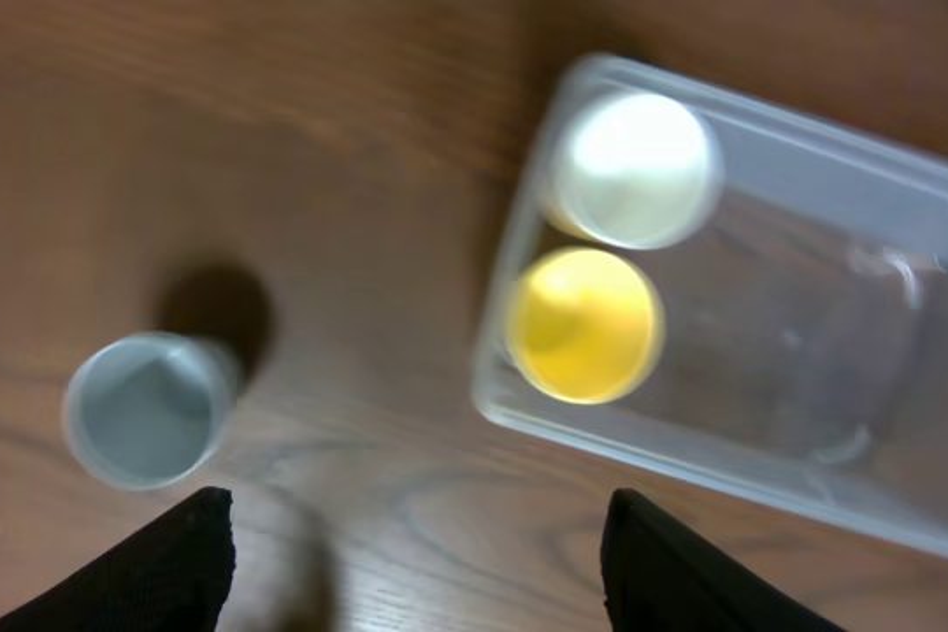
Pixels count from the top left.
Question: If someone viewed this photo upside down, would the white cup near (638, 160) look higher than the yellow cup near (587, 308) to them?
Answer: no

Question: When the white cup near (638, 160) is dragged toward the photo's centre, which side of it trails, left or right?
Answer: right

Question: If the photo were rotated a quarter turn clockwise, would the container near (797, 404) end up nearer the bottom or top?
Answer: bottom

Question: Between the white cup near (638, 160) and the image centre, which has the smaller pixel x-coordinate, the centre or the object?
Answer: the centre

Question: If the photo were flipped upside down, which of the yellow cup near (587, 308) or the white cup near (638, 160) would end up nearer the top edge?
Answer: the yellow cup

